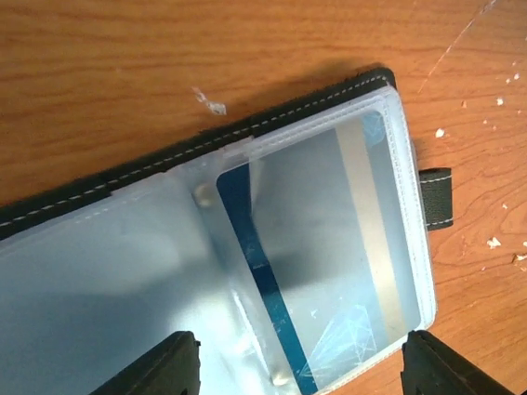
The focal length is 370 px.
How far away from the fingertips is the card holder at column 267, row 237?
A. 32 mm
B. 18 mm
A
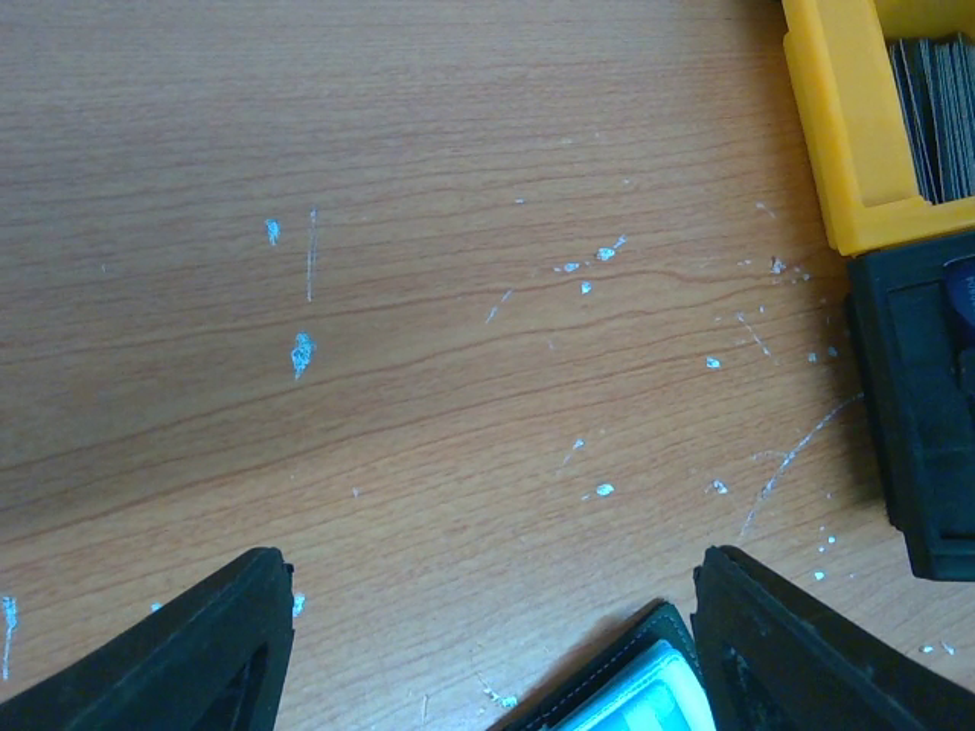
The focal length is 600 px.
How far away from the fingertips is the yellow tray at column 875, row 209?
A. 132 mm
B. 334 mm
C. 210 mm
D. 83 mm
C
